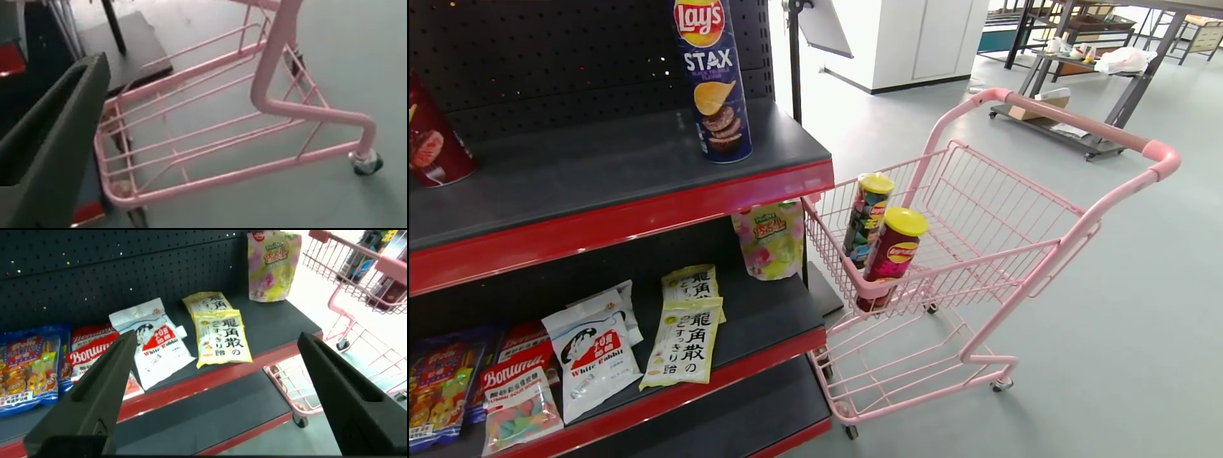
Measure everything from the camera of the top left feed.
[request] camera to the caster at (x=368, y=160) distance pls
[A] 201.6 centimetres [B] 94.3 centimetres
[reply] [B]
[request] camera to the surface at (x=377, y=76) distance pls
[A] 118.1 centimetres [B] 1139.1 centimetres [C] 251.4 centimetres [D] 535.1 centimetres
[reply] [A]
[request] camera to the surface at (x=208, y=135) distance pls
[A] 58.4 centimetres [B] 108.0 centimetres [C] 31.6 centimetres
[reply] [B]
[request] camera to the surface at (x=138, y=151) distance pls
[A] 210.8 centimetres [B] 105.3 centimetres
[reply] [B]
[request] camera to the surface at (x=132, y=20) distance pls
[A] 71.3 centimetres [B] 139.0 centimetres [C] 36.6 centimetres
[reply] [B]
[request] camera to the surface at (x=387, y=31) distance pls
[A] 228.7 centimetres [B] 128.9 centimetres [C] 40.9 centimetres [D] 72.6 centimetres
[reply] [B]
